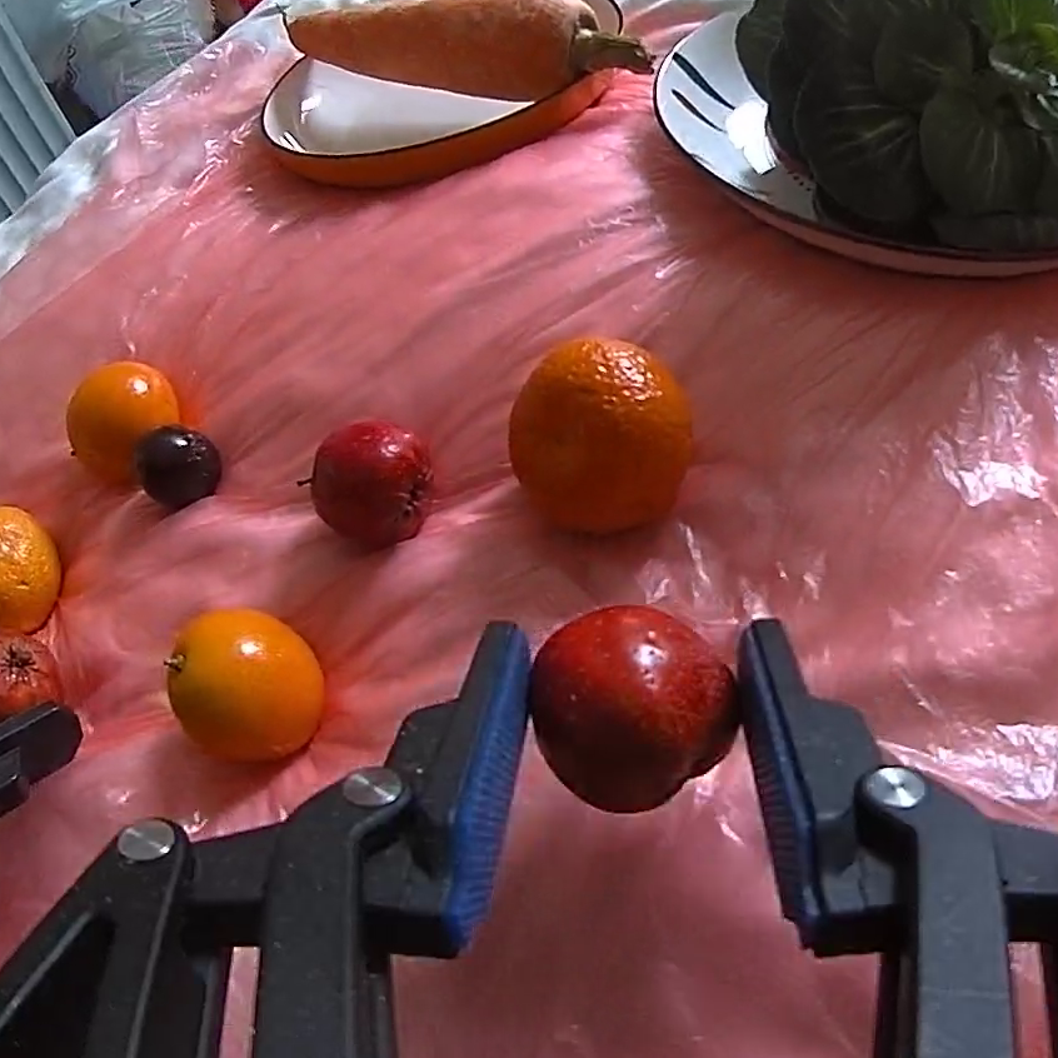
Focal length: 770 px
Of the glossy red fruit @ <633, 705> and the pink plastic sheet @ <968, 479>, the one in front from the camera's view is the glossy red fruit.
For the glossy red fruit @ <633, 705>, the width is 3 cm.
